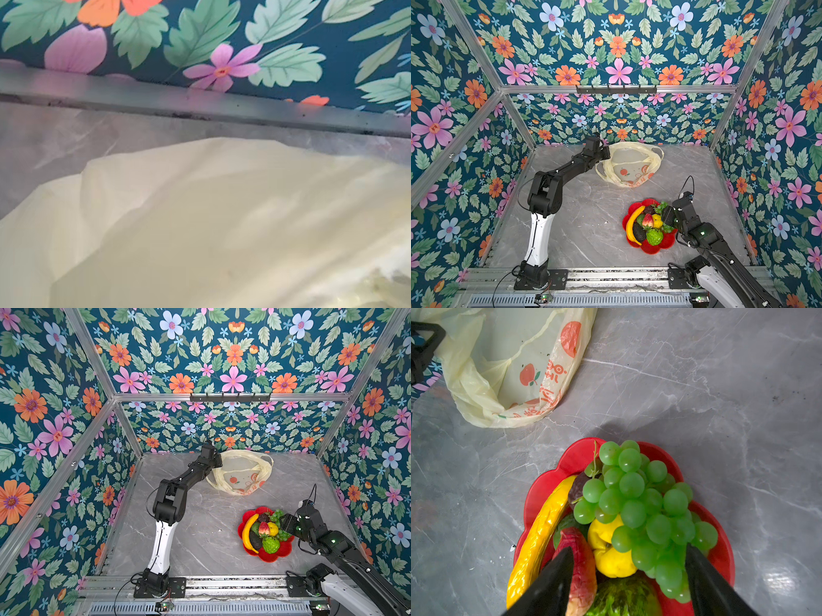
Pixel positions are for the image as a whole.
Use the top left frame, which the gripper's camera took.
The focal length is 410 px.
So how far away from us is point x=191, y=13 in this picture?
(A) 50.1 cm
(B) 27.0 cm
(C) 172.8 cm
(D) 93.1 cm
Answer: B
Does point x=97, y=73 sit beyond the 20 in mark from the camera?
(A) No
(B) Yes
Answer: A
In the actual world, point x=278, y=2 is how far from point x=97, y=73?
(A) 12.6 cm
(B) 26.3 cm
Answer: A
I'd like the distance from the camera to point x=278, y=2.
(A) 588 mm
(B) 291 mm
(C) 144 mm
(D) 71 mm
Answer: B
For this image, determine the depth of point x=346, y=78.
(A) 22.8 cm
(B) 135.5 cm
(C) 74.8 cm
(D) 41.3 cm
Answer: D
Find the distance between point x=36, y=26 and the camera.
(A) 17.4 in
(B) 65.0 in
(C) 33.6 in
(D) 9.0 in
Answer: D
